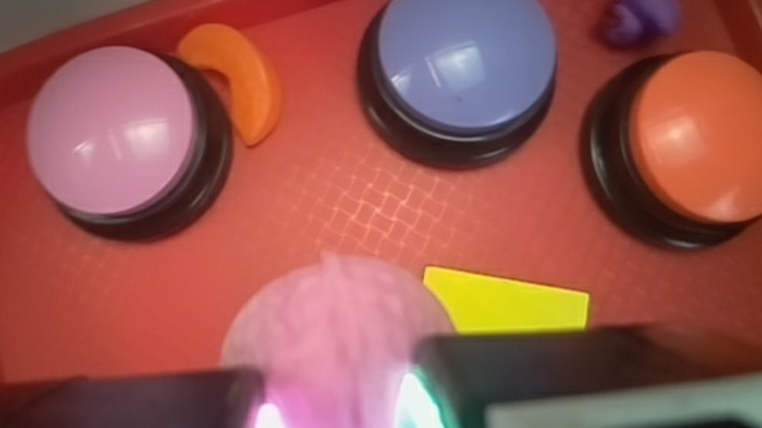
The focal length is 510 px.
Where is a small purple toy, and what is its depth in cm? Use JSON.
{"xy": [642, 13], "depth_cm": 21.5}
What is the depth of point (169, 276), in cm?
22.4
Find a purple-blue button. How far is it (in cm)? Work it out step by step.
Pixel: (466, 51)
Edges: (377, 51), (555, 51)
Size in pixels = 555 - 377 = 178 px
Real size ≈ 7.1 cm
Depth = focal length * real size / size in pixels = 510 * 7.1 / 178 = 20.3 cm
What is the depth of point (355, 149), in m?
0.23
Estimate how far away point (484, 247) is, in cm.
22.4
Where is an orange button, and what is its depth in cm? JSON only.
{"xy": [712, 138], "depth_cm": 19.1}
